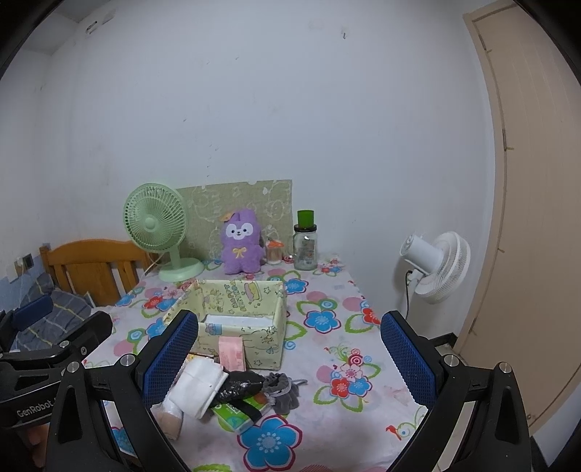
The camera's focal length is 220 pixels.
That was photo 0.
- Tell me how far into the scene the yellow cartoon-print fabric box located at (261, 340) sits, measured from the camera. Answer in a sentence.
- The camera is separated from the yellow cartoon-print fabric box located at (261, 340) by 31 cm.
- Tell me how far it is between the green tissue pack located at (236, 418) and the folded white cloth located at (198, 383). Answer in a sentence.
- Measured point to point, the green tissue pack located at (236, 418) and the folded white cloth located at (198, 383) are 7 cm apart.
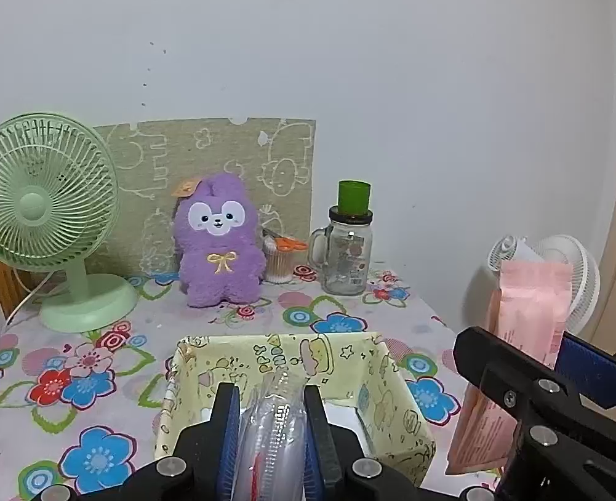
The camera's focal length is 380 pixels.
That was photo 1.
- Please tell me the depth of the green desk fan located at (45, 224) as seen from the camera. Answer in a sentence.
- The estimated depth of the green desk fan located at (45, 224) from the camera is 37 cm.
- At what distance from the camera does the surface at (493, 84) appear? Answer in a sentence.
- Relative to the camera, the surface at (493, 84) sits at a depth of 72 cm.
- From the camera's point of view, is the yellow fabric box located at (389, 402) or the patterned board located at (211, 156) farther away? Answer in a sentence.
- As for the patterned board located at (211, 156) and the yellow fabric box located at (389, 402), the farther away is the patterned board.
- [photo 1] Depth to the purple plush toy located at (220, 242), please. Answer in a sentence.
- The scene depth at the purple plush toy located at (220, 242) is 56 cm.
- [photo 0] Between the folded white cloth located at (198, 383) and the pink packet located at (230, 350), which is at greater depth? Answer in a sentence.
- Of the folded white cloth located at (198, 383) and the pink packet located at (230, 350), the camera is farther from the pink packet.
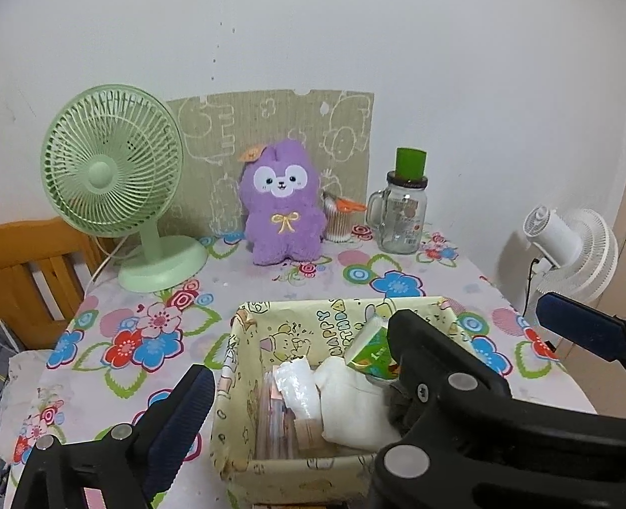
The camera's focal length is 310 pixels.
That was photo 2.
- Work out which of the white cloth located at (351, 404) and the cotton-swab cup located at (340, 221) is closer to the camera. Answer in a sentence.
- Of the white cloth located at (351, 404) and the cotton-swab cup located at (340, 221), nearest the camera position is the white cloth.
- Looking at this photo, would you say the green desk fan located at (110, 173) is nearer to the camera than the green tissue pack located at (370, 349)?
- no
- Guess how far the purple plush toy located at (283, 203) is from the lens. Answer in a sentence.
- The purple plush toy located at (283, 203) appears at a camera distance of 48 cm.
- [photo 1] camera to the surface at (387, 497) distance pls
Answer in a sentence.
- Along the camera's viewing axis, the surface at (387, 497) is 6 cm out.
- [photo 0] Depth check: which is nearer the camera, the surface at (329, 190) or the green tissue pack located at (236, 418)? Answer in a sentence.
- When the surface at (329, 190) and the green tissue pack located at (236, 418) are compared by distance to the camera, the closer is the green tissue pack located at (236, 418).
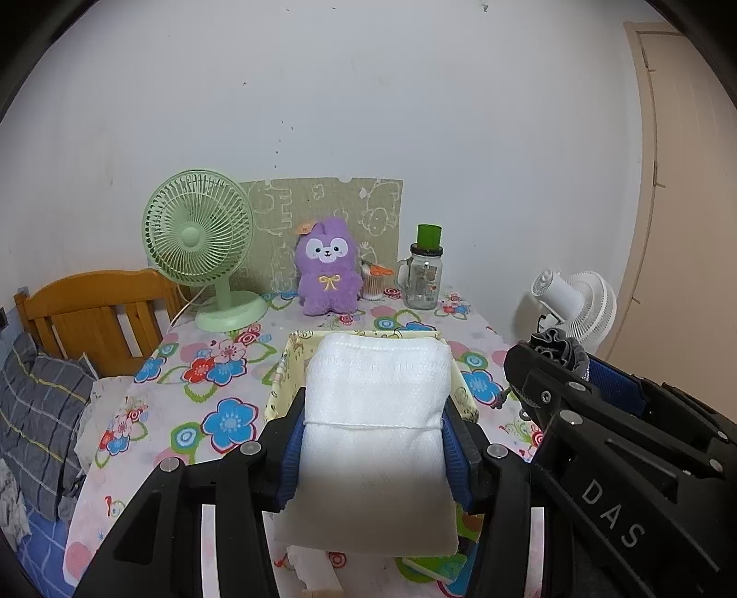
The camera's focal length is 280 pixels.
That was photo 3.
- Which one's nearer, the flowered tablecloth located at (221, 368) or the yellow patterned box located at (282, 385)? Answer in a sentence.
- Of the flowered tablecloth located at (221, 368) and the yellow patterned box located at (282, 385), the lower depth value goes to the yellow patterned box.
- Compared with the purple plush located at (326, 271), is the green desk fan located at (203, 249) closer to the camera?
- yes
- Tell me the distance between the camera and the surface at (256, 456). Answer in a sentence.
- The surface at (256, 456) is at a depth of 7 cm.
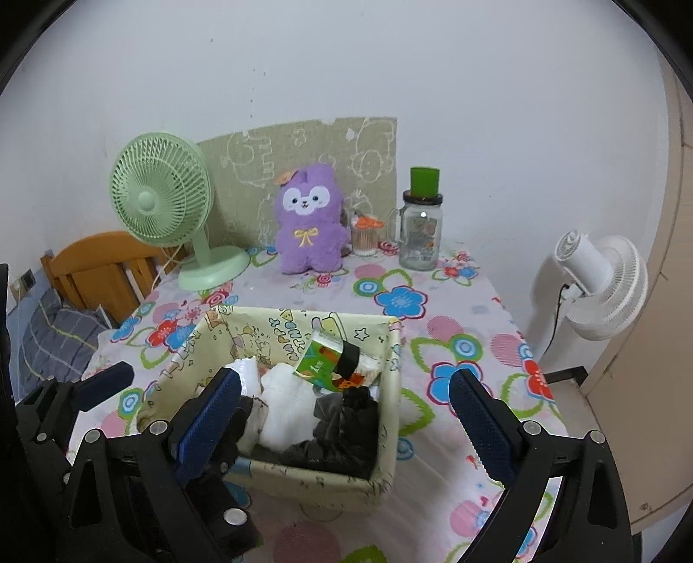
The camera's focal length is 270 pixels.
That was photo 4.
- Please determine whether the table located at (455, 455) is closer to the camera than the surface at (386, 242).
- yes
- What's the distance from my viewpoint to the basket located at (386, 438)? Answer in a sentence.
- Measured from the camera, the basket located at (386, 438) is 14 cm away.
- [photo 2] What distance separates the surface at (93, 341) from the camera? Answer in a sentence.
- The camera sees the surface at (93, 341) at a depth of 34 cm.
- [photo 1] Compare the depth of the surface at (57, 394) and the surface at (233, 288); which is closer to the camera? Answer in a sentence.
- Comparing how far the surface at (57, 394) and the surface at (233, 288) are from the camera, the nearer is the surface at (57, 394).
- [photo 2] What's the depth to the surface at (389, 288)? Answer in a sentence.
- Looking through the camera, the surface at (389, 288) is about 45 cm away.
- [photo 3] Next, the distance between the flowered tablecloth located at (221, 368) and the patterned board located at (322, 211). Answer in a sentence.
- A string stretched from the flowered tablecloth located at (221, 368) to the patterned board located at (322, 211) would measure 41 cm.
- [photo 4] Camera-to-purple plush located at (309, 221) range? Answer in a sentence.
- Looking through the camera, the purple plush located at (309, 221) is about 46 cm away.
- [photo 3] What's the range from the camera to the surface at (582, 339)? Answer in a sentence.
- The depth of the surface at (582, 339) is 61 cm.
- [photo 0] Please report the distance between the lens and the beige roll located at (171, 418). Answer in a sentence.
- From the lens, the beige roll located at (171, 418) is about 22 cm away.
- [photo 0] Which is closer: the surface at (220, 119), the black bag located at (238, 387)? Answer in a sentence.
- The surface at (220, 119) and the black bag located at (238, 387) differ in depth, and the closer of them is the black bag located at (238, 387).
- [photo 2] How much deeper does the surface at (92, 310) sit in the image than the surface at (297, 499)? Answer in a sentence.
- Measured from the camera, the surface at (92, 310) sits behind the surface at (297, 499) by 23 cm.
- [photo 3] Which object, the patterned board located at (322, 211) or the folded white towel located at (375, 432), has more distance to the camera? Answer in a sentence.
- Between the folded white towel located at (375, 432) and the patterned board located at (322, 211), the one that lies farther from the camera is the patterned board.
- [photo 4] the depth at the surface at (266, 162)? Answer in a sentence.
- The camera is separated from the surface at (266, 162) by 50 cm.
